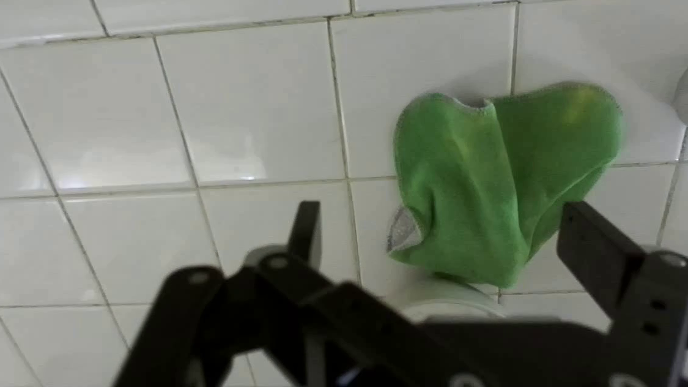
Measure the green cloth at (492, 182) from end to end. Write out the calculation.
Actual size: about 12.5 cm
Opposite edges: (398, 177), (590, 188)
Apparent size = sqrt((590 - 398)^2 + (188 - 177)^2) = 192 px
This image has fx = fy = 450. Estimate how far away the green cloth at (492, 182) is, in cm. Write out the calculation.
Depth = focal length * actual size / apparent size = 450 * 12.5 / 192 = 29.3 cm
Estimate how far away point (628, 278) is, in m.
0.12
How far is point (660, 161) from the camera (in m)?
0.30
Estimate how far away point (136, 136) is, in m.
0.31
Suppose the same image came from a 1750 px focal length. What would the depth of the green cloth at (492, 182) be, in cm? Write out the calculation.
Depth = focal length * actual size / apparent size = 1750 * 12.5 / 192 = 113.9 cm
